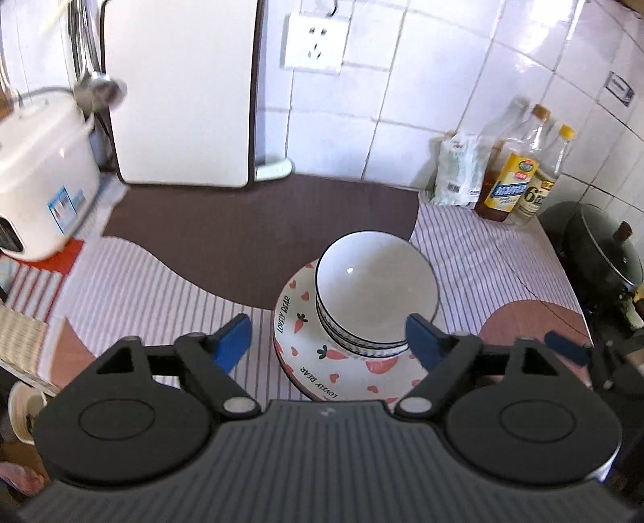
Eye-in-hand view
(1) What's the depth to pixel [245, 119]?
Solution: 43.1 cm.
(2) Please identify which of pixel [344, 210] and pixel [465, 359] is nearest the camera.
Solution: Pixel [465, 359].
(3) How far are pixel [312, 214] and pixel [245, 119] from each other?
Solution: 19.3 cm.
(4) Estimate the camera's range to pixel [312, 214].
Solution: 49.3 cm.
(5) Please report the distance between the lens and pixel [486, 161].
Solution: 49.4 cm.
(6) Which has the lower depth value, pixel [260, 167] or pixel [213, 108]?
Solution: Pixel [213, 108].
